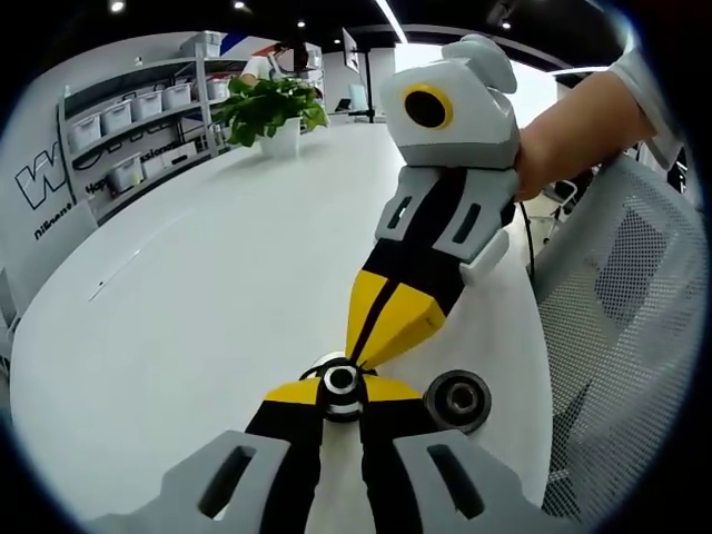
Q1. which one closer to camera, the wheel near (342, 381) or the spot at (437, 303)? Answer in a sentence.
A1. Of the wheel near (342, 381) and the spot at (437, 303), the lower depth value goes to the spot at (437, 303).

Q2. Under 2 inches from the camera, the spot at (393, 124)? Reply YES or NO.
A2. NO.

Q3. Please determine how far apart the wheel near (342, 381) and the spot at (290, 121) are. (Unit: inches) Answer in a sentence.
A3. A straight line from the wheel near (342, 381) to the spot at (290, 121) would be 29.4 inches long.

